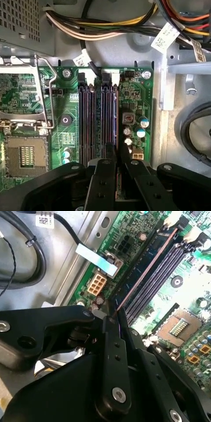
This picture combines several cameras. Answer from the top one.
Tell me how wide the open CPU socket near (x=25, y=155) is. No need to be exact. 0.04 m
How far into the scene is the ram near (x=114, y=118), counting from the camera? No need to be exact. 0.16 m
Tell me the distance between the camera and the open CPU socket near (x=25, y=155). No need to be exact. 0.18 m
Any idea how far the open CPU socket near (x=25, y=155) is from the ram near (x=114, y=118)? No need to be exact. 0.09 m
